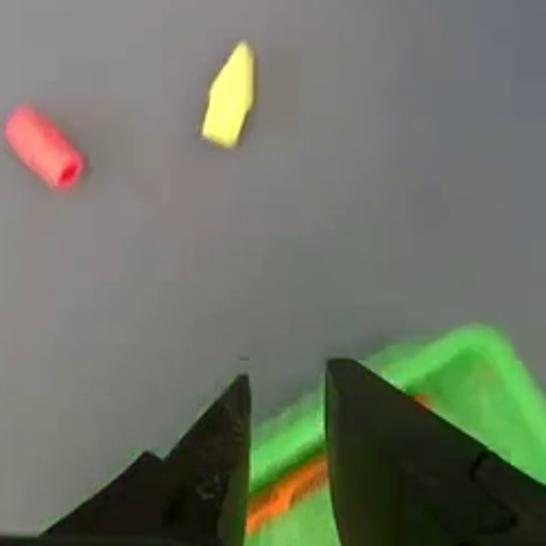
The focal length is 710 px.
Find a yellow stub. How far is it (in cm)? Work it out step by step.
Pixel: (232, 88)
Endpoints: (221, 144), (242, 41)
Apparent span = sqrt((242 - 221)**2 + (144 - 41)**2) = 105 px
Physical span ~ 2.8 cm
Distance from the camera = focal length * physical span / apparent span = 710 * 2.8 / 105 = 18.9 cm
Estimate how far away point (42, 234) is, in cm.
21.0
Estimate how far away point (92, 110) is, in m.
0.20
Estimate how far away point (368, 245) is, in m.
0.20
